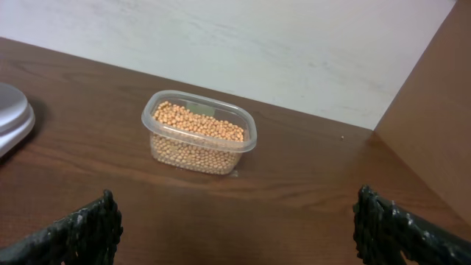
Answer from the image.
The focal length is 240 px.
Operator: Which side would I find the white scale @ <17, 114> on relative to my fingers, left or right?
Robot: left
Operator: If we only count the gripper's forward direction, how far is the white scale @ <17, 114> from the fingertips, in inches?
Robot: approximately 7.8in
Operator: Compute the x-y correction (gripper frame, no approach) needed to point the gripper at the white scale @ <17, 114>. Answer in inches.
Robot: left by 10.5in, then down by 1.2in
